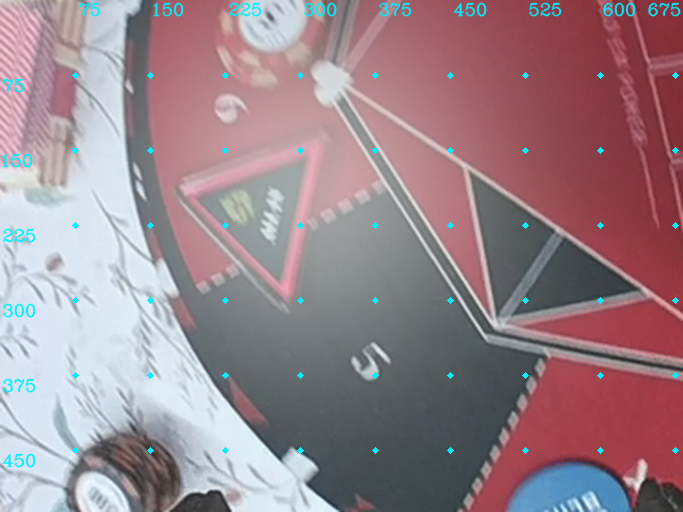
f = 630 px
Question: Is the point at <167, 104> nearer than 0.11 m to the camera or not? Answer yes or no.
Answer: No

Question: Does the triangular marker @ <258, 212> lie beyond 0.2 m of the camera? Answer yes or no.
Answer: Yes

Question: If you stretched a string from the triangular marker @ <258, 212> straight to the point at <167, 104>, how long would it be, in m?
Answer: 0.064

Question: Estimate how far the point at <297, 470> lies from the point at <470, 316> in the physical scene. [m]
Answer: 0.095

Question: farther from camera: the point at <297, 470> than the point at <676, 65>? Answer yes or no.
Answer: Yes

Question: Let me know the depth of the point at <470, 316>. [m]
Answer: 0.231

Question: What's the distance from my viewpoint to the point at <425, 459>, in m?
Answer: 0.237

